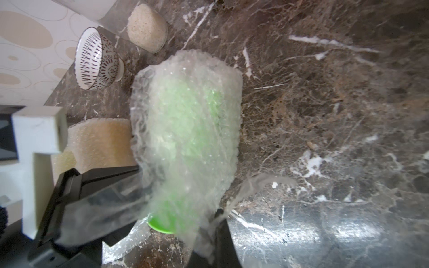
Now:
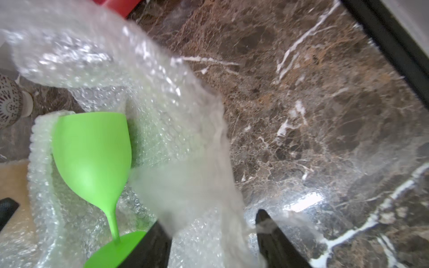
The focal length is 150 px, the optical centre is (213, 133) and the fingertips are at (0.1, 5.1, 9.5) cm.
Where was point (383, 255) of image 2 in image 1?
out of view
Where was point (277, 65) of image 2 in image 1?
out of view
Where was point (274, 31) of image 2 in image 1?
out of view
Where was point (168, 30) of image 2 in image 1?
[279, 2]
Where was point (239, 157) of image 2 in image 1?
[348, 172]
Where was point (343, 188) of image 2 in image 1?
out of view
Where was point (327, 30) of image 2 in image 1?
out of view
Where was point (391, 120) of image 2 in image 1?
out of view
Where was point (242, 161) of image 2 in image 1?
[351, 177]
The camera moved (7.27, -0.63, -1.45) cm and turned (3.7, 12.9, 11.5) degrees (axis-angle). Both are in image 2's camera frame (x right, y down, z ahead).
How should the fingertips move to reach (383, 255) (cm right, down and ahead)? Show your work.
In image 1: out of view, so can't triangulate
Depth: about 15.6 cm
Right of the camera: about 17.7 cm
Down from the camera: about 11.9 cm
Offset = (right, down, depth) - fingertips = (17.7, 11.9, 15.6) - (0.1, 5.1, 9.5) = (17.6, 6.8, 6.1) cm
Would closing now pinch that exact spot? no
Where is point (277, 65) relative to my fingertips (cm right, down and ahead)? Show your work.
In image 1: out of view, so can't triangulate
Depth: about 18.0 cm
Right of the camera: about 7.7 cm
Down from the camera: about -7.5 cm
Offset = (right, down, depth) - fingertips = (7.7, -7.5, 18.0) - (0.1, 5.1, 9.5) = (7.6, -12.6, 8.5) cm
Would closing now pinch that exact spot? no
